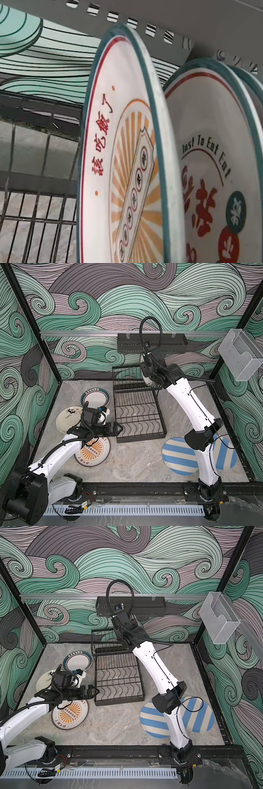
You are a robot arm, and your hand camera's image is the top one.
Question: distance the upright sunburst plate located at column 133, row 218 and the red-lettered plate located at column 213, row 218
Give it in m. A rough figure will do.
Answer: 0.04

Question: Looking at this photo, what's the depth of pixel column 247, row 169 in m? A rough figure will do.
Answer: 0.12

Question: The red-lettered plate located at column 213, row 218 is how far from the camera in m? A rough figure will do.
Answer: 0.15

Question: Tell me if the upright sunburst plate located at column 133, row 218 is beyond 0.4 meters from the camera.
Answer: no

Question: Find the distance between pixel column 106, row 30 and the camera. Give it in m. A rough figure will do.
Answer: 0.20

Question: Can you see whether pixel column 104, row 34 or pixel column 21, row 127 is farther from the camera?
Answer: pixel column 21, row 127

